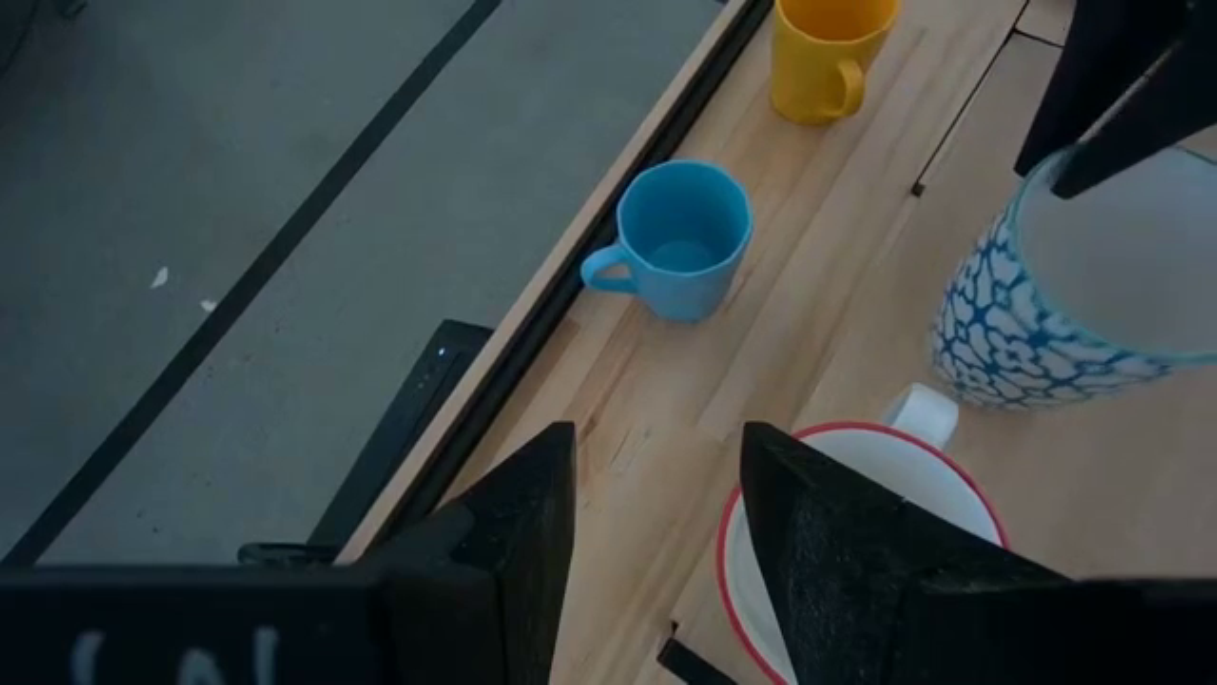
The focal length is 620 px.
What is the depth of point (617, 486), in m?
0.441
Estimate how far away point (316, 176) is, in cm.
167.1
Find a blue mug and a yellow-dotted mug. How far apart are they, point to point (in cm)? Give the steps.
Blue mug: at (681, 208), depth ~ 45.1 cm
Yellow-dotted mug: at (833, 56), depth ~ 43.6 cm
Difference across the image ~ 15.1 cm
Depth difference = 45.1 - 43.6 = 1.5 cm
Straight-line distance = sqrt(difference across the image**2 + depth difference**2) = sqrt(15.1**2 + 1.5**2) = 15.2 cm
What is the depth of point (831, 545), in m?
0.073
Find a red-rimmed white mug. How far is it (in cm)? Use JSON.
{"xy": [888, 450], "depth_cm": 18.8}
